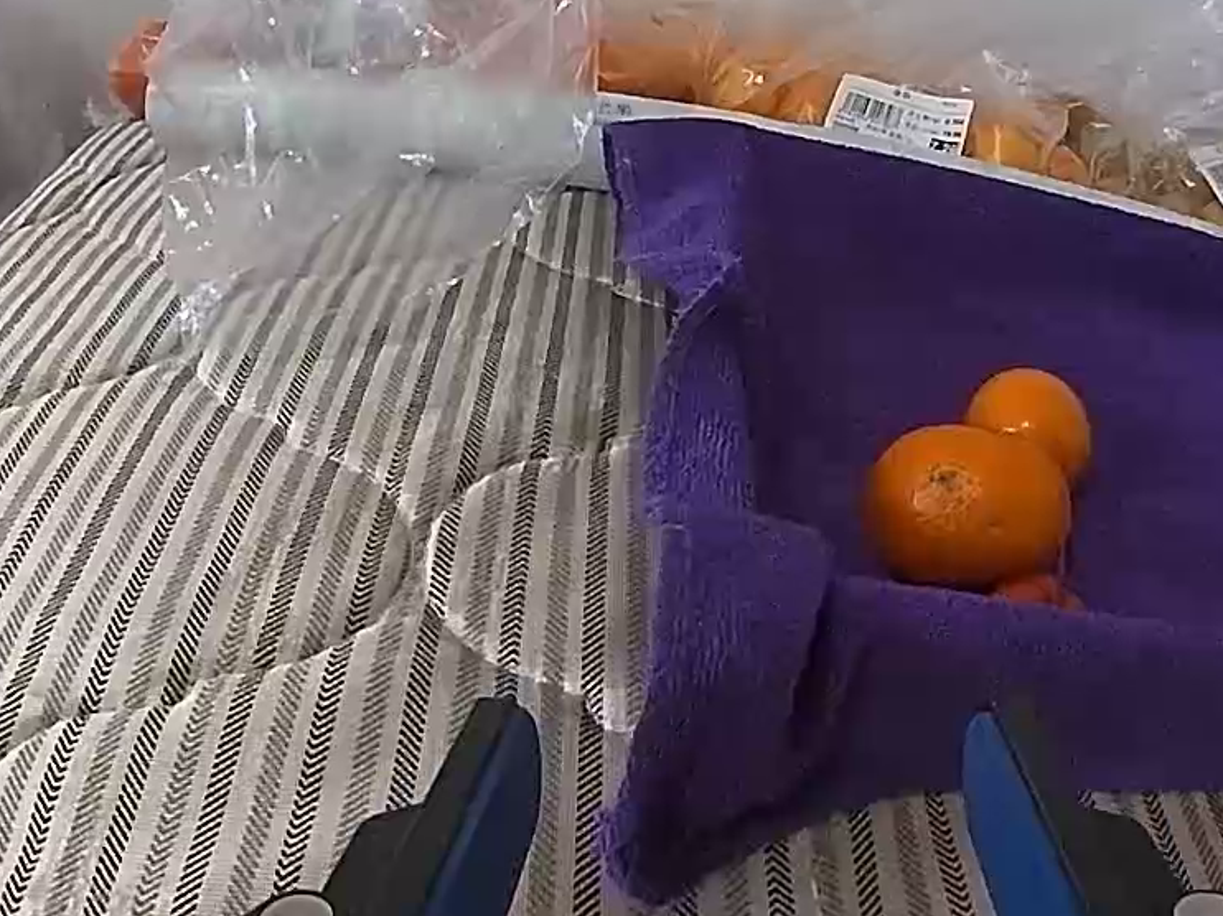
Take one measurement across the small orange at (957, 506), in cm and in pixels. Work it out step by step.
Real span ~ 4.3 cm
Opposite edges: (862, 506), (1070, 506)
Span in pixels = 1070 - 862 = 208 px
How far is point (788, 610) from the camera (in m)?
0.15
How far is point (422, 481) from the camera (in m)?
0.21
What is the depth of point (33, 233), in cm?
26.0
